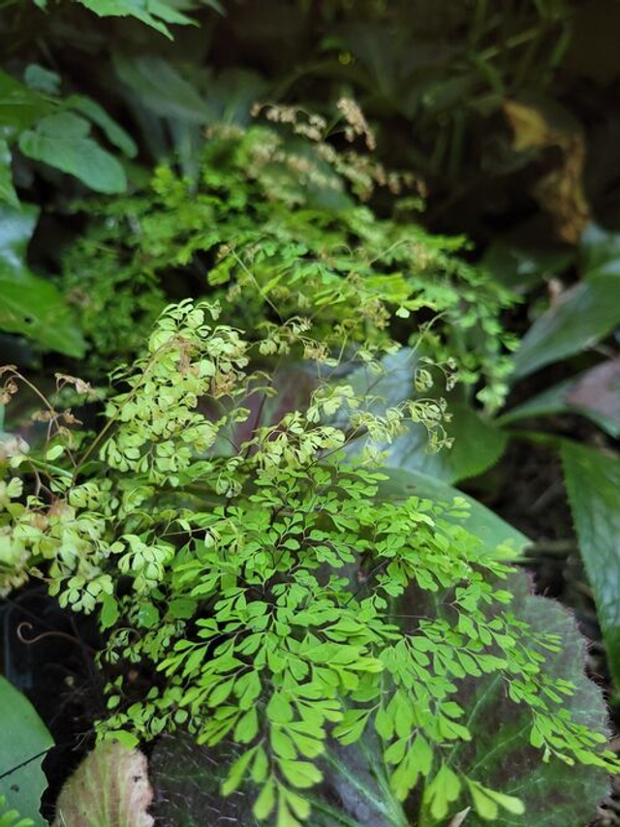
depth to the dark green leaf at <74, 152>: 575mm
